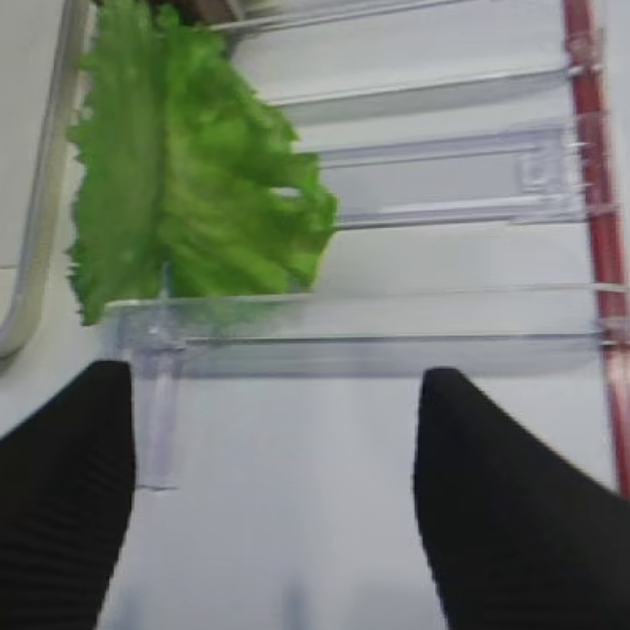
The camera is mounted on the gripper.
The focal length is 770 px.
To line the gripper up with the lettuce, it needs to move 29 mm to the left.
The red strip lies roughly 172 mm from the fingertips.
Depth-wise, along the approach, the lettuce lies in front of the fingers by 147 mm.
